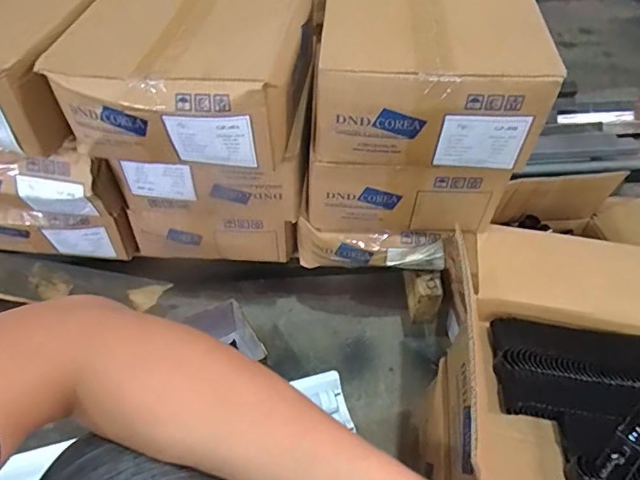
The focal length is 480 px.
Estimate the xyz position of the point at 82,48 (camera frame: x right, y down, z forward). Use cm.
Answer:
(-31.6, -25.4, 63.1)

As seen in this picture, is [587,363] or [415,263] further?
[415,263]

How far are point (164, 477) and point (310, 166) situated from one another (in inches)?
18.47

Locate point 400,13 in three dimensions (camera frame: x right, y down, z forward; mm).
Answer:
(116, -327, 706)

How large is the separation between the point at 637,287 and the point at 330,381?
0.466 metres

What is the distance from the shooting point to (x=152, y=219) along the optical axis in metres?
0.776

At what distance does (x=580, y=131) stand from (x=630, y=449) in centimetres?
105.0

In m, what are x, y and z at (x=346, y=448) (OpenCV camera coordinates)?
(0.014, 0.111, 0.252)

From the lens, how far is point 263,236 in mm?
794

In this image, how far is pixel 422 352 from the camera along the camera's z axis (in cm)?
91.5

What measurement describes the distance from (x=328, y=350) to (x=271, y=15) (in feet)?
1.888

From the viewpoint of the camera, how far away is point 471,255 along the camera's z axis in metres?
0.727

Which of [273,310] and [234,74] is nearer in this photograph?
[234,74]

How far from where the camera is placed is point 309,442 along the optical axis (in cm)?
25.2

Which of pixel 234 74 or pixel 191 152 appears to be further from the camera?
pixel 191 152

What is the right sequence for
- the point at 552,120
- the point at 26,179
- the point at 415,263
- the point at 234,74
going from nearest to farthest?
1. the point at 234,74
2. the point at 26,179
3. the point at 415,263
4. the point at 552,120

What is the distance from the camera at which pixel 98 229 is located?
2.571 ft

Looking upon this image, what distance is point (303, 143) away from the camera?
2.078 feet

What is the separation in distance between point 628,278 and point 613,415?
0.226 meters

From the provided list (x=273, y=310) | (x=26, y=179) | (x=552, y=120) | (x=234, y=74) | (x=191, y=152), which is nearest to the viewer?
(x=234, y=74)

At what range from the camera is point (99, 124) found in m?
0.574

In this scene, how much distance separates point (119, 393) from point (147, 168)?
485mm

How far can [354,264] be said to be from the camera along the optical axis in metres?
0.784
